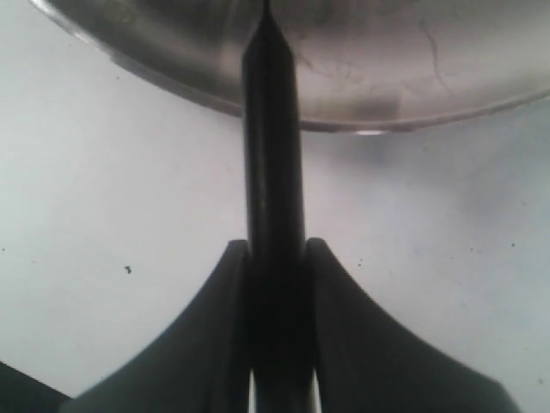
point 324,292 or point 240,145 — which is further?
point 240,145

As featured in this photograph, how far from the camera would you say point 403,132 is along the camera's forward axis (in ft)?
0.495

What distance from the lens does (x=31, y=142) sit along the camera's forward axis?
16.4 centimetres

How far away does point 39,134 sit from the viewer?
16.3 centimetres

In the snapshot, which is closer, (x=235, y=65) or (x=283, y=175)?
(x=283, y=175)

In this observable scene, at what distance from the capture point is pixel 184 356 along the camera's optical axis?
0.067 metres

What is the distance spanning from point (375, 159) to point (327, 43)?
4.5 centimetres

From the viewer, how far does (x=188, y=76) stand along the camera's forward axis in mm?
143

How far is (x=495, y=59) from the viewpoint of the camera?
0.135 m

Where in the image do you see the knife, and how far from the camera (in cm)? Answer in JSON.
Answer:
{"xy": [273, 129], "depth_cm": 10.3}

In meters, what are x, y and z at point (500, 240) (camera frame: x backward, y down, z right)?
(-0.157, 0.020, 0.084)

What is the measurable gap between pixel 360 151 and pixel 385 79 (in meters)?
0.027

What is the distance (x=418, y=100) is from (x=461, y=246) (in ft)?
0.193

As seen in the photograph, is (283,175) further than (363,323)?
Yes

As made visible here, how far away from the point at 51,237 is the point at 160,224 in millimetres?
46

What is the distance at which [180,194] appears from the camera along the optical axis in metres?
0.164

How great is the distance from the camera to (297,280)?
0.100m

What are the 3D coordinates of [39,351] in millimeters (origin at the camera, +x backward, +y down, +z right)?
(-189, 73, -103)
